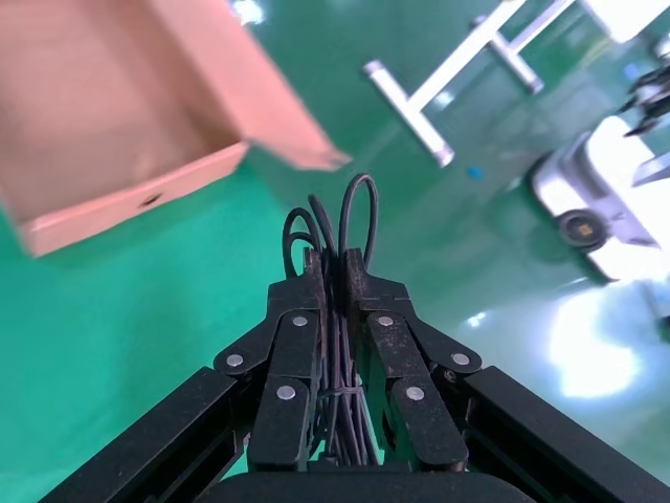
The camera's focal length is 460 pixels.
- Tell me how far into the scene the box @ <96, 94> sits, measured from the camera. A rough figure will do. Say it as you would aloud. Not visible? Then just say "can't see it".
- Three hundred eighty millimetres
